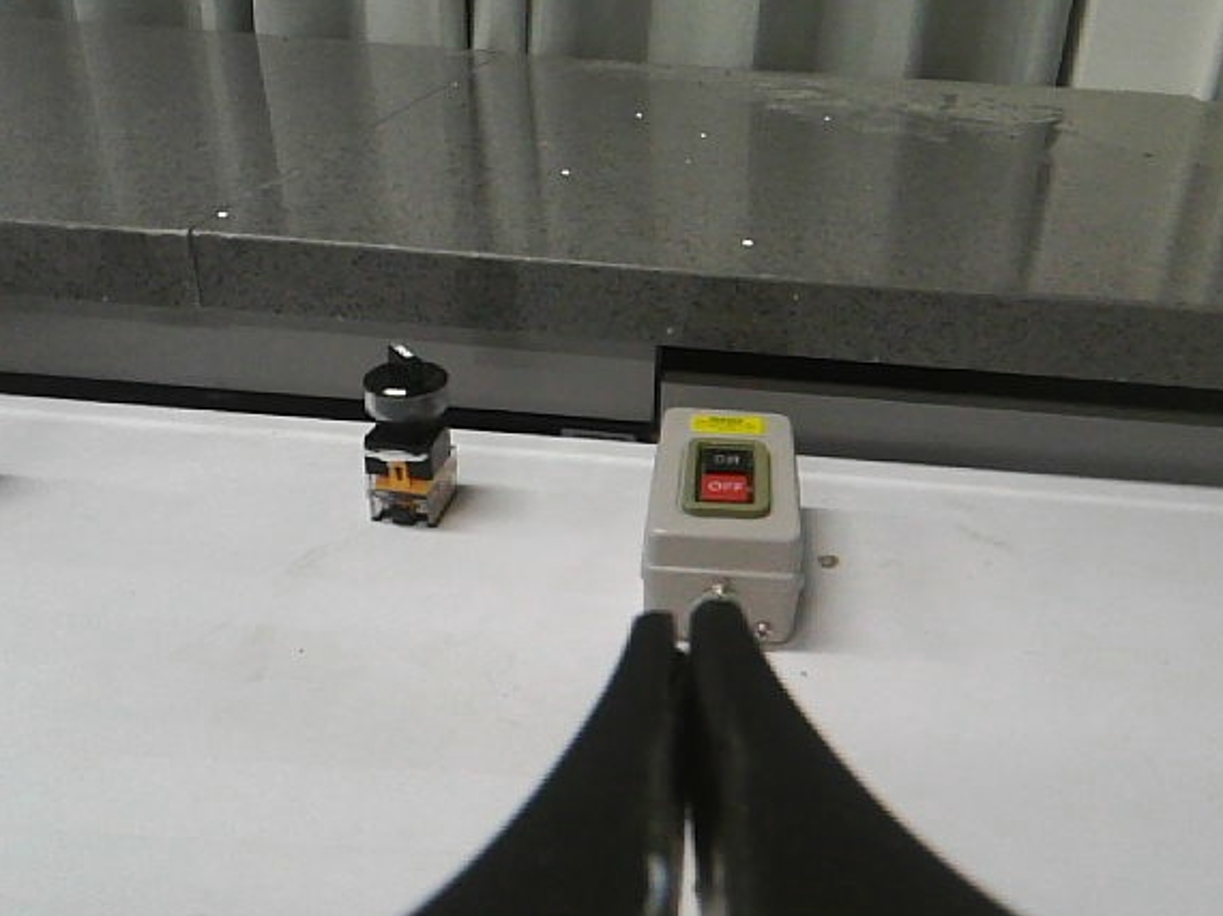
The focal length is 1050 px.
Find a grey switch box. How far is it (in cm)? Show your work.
Position in the image: (724, 530)
Endpoints: (646, 521), (800, 529)
Span in the image = √((800 − 646)² + (529 − 521)²) = 154 px
True span ≈ 5.6 cm
Depth = focal length × true span / span in the image = 1050 × 5.6 / 154 = 38.2 cm
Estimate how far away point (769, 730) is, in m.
0.085
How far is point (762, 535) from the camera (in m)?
0.375
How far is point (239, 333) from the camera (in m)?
0.530
